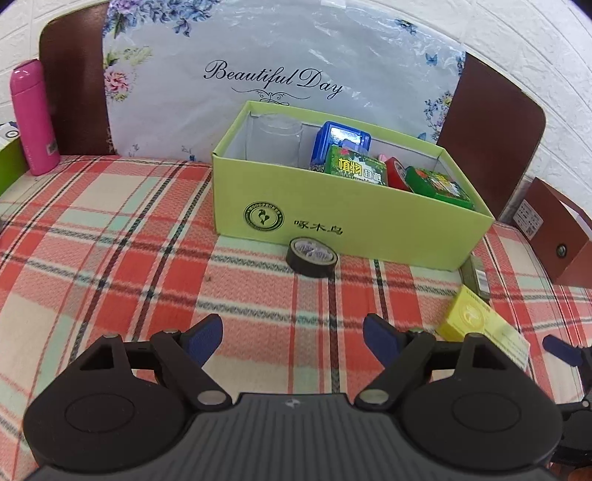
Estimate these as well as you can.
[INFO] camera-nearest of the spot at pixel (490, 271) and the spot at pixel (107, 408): the spot at pixel (107, 408)
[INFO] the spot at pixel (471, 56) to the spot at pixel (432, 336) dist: 38 cm
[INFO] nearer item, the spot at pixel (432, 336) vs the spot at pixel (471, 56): the spot at pixel (432, 336)
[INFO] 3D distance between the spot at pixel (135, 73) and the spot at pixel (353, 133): 30 cm
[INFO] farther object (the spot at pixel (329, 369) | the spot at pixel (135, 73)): the spot at pixel (135, 73)
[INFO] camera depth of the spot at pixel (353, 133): 29 cm
